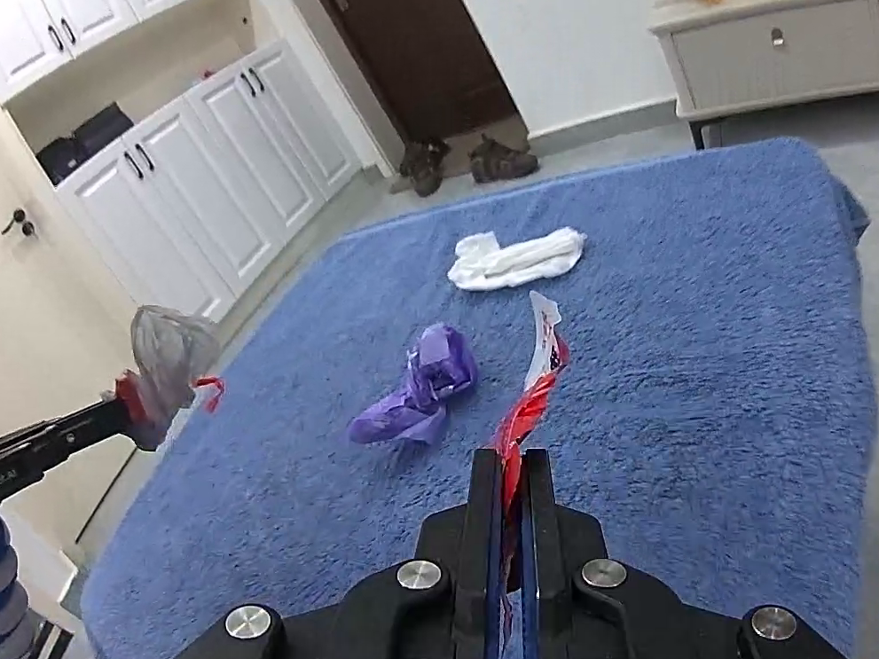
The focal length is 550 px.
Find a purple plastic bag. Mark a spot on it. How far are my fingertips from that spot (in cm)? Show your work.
Where the fingertips would meet: pixel (513, 478), depth: about 12.9 cm
Purple plastic bag: pixel (442, 367), depth: about 34.7 cm
Forward = object depth - fingertip depth = 34.7 - 12.9 = 21.8 cm
Right of the fingertips: about -4.4 cm
Down from the fingertips: about -1.1 cm
Total distance = sqrt(forward^2 + right^2 + down^2) = sqrt(21.8^2 + (-4.4)^2 + (-1.1)^2) = 22.3 cm
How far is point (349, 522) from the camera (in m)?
0.316
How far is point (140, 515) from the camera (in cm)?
43.2
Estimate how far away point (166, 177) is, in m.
1.782
